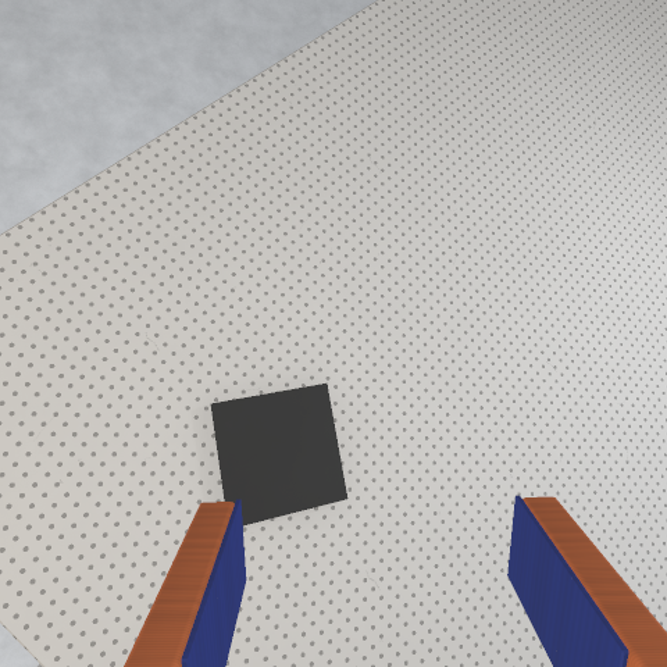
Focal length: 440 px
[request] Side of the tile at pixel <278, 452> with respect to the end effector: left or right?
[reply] left
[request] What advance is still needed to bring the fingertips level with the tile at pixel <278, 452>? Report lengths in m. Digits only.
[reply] 0.229
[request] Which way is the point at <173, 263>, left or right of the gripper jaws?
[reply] left
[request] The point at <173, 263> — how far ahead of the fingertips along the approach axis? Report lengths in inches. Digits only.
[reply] 11.0
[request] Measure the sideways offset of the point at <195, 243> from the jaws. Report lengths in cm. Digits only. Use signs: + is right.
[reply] -12.5
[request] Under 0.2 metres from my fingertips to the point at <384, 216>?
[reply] nope
